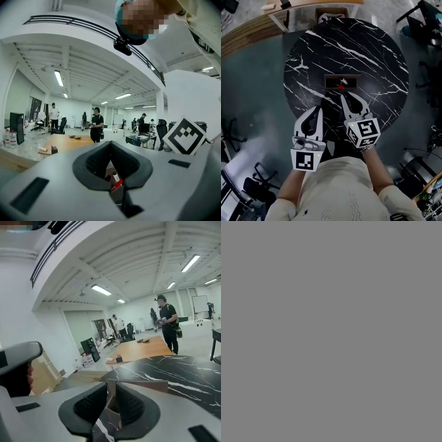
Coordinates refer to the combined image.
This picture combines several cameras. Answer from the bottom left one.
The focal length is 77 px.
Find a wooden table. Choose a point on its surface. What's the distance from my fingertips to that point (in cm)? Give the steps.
Where the fingertips would meet: pixel (104, 379), depth ≈ 10.7 cm
Wooden table: pixel (143, 345), depth ≈ 147.4 cm
Forward = object depth − fingertip depth = 147.4 − 10.7 = 136.7 cm
Right of the fingertips ≈ 69.7 cm
Down from the fingertips ≈ -0.1 cm
Straight-line distance = √(forward² + right² + down²) = √(136.7² + 69.7² + (-0.1)²) = 153.4 cm
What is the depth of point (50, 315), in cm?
242.1
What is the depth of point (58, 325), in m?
2.68
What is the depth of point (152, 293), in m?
4.57
